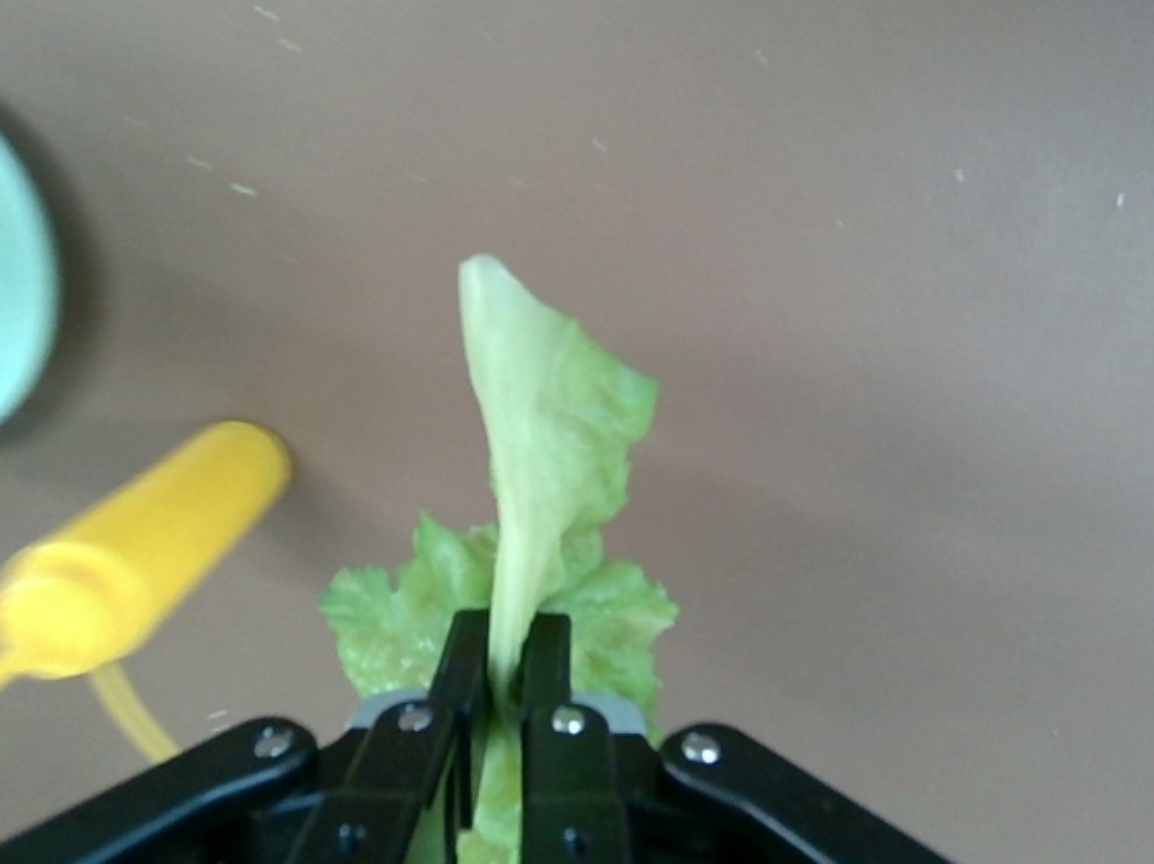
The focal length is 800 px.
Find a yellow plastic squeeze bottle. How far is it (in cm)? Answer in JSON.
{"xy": [88, 593], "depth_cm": 26.3}
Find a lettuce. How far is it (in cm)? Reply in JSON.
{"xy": [566, 409], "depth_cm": 16.9}
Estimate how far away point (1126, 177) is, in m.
0.344
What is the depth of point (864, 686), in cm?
42.3
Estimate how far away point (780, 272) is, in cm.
36.3
